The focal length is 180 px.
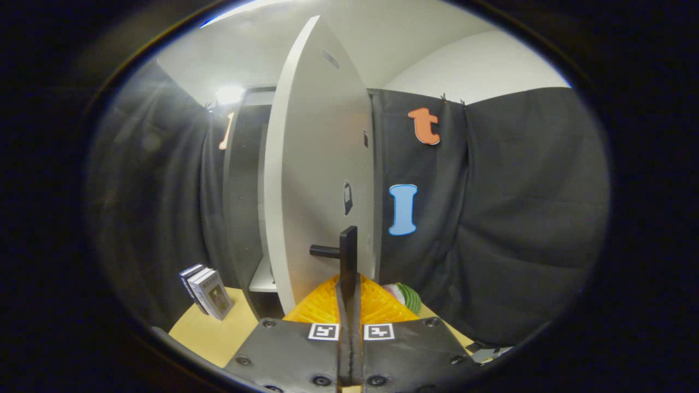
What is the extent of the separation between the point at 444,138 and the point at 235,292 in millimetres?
1466

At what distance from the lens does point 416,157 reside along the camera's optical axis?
84.7cm

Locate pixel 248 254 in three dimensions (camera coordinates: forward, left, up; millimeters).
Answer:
(429, 305, -166)

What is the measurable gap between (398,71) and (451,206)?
1.848 metres

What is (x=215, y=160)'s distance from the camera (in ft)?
2.417

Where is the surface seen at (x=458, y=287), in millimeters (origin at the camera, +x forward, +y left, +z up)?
(872, -657, -606)

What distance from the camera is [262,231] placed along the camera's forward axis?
0.615 meters

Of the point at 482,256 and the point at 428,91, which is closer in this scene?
the point at 482,256

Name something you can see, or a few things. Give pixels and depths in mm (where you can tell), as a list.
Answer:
- dark grey shoe cabinet (243, 207): 438 mm
- white shelf (264, 277): 424 mm
- tan wooden floor (218, 333)
- black bar handle (347, 252)
- tall white cabinet door (317, 180)

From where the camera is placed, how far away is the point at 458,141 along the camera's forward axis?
0.843 meters

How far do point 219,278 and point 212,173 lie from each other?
2.046 ft

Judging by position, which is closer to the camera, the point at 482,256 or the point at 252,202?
the point at 252,202

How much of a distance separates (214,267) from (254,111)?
1018mm

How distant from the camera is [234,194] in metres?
0.354

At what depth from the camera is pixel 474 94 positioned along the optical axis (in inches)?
29.37

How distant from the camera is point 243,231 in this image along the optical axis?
0.419m

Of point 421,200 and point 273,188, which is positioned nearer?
point 273,188

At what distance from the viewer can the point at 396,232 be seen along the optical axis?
878 mm
